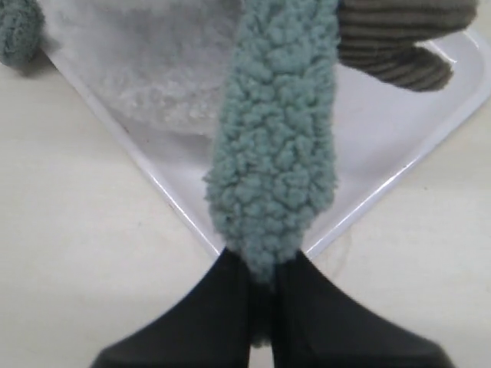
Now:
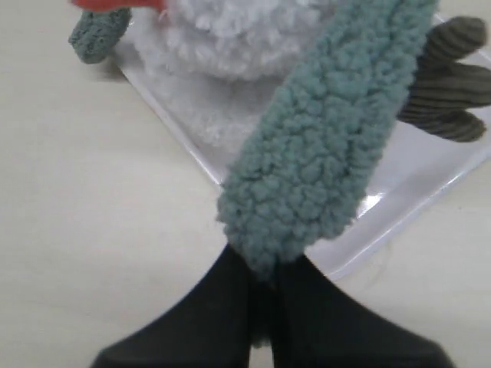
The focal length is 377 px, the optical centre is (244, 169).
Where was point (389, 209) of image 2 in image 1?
[348, 194]
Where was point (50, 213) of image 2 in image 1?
out of view
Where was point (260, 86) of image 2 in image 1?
[178, 34]
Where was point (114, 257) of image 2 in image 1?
[29, 268]
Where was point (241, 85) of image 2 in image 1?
[154, 34]
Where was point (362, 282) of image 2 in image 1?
hidden
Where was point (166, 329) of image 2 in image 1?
on the gripper
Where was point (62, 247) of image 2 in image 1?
out of view
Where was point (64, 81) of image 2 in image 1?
out of view
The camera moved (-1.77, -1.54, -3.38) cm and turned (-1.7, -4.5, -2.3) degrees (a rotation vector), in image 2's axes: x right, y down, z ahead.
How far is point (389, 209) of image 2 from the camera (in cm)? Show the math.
Match in image 1: (348, 194)
Lens distortion: small
With the camera's turn undone = (348, 194) rotated by (1.7, 4.5, 2.3) degrees = (380, 188)
Parallax in y = 188 - 209 = -21 px
Pixels from centre = 188 - 169 = 19 px
Depth = (focal length * move down - pixels from centre * move ahead) / parallax = (377 * (-1.54) - 19 * (-3.38)) / (-21) = (-580.58 - (-64.22)) / (-21) = -516.36 / (-21) = 24.6 cm
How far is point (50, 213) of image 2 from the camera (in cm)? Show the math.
Match in image 1: out of view, so can't triangulate
Depth by eye: about 28.2 cm
